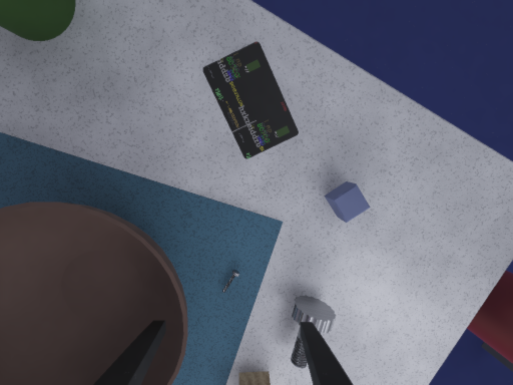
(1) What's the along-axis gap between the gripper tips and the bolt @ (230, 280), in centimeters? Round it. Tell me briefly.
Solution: For the fingertips to be even with the bolt @ (230, 280), the arm must advance 8 cm.
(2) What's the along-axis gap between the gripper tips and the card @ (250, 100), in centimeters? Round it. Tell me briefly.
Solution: For the fingertips to be even with the card @ (250, 100), the arm must advance 9 cm.
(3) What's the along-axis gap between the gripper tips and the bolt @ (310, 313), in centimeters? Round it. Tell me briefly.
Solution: For the fingertips to be even with the bolt @ (310, 313), the arm must advance 6 cm.
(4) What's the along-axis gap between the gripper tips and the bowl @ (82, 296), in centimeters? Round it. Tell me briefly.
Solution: For the fingertips to be even with the bowl @ (82, 296), the arm must advance 8 cm.
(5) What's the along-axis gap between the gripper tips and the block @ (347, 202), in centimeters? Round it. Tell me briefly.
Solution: For the fingertips to be even with the block @ (347, 202), the arm must advance 7 cm.
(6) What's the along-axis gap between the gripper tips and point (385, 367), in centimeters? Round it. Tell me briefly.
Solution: For the fingertips to be even with point (385, 367), the arm must advance 9 cm.
